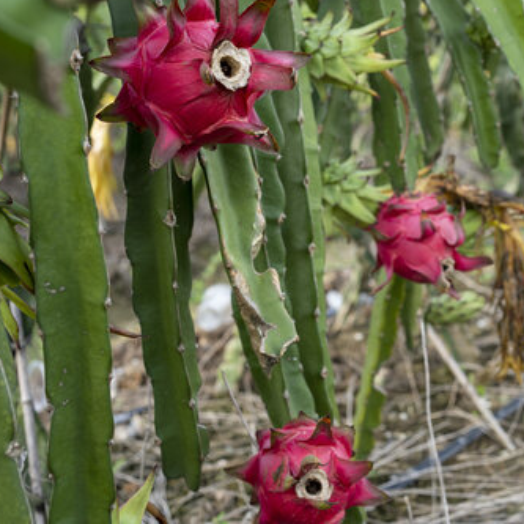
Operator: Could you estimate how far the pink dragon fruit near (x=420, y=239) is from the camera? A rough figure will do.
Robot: 1.00m
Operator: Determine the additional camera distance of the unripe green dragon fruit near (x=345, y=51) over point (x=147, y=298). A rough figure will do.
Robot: 0.14m
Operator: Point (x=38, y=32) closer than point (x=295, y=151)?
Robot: yes
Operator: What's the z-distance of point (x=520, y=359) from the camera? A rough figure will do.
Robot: 1.23m
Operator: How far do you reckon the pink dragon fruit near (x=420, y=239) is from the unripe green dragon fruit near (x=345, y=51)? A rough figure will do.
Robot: 0.19m
